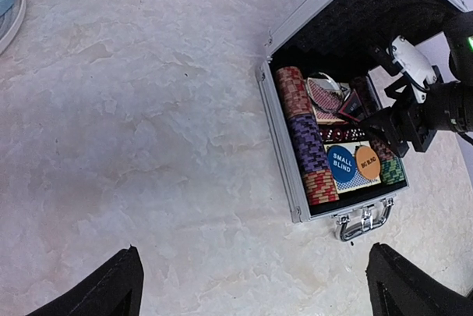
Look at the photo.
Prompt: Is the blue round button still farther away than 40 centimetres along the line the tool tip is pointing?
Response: No.

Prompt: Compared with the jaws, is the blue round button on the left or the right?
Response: Right.

